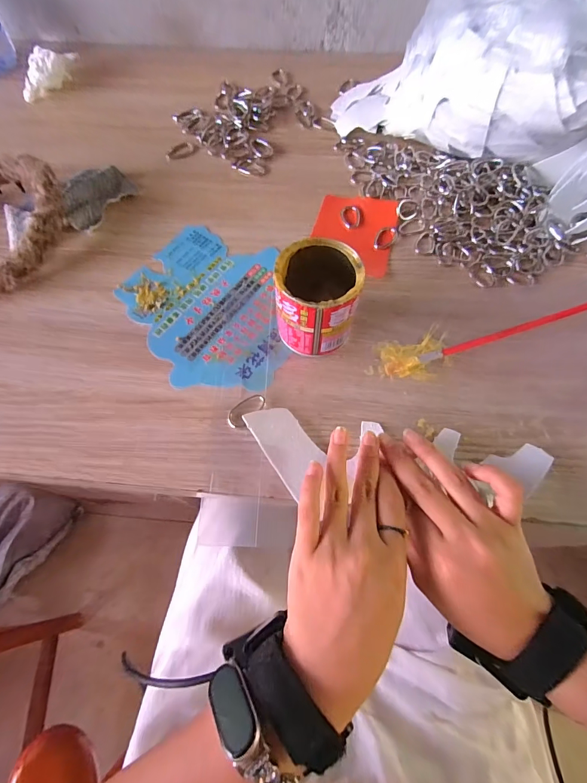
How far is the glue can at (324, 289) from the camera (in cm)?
29.4
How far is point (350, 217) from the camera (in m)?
0.371
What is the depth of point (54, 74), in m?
0.443
